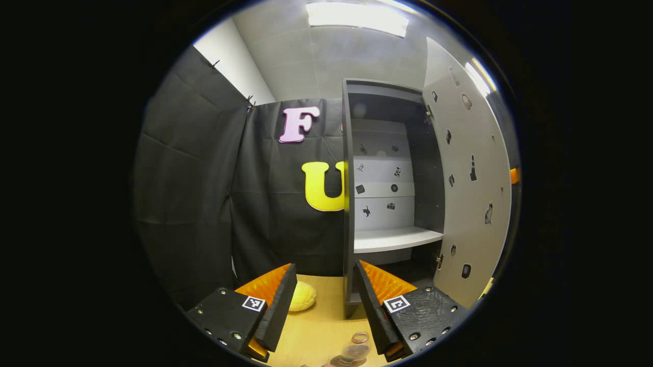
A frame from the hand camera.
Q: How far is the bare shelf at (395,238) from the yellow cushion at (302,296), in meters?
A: 0.421
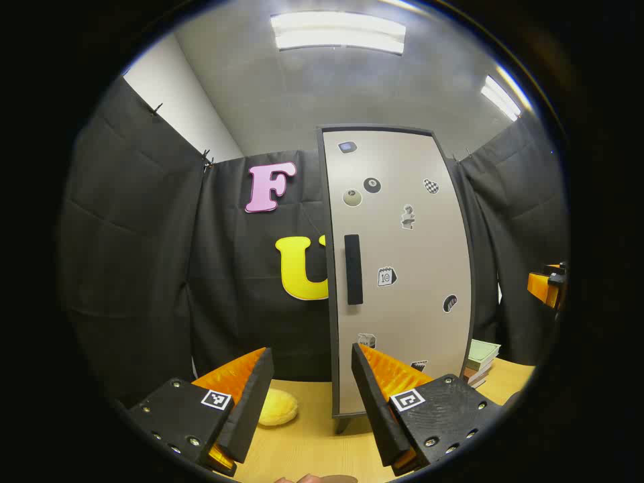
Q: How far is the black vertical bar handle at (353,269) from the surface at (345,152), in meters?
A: 0.350
